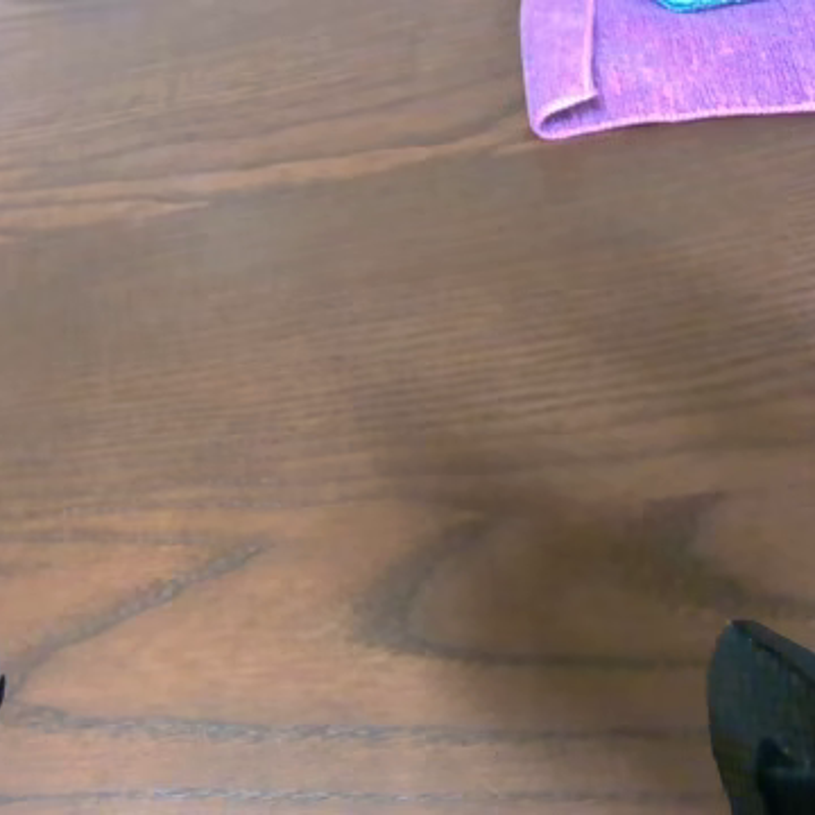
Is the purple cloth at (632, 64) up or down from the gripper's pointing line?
Up
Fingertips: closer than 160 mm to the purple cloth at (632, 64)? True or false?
False
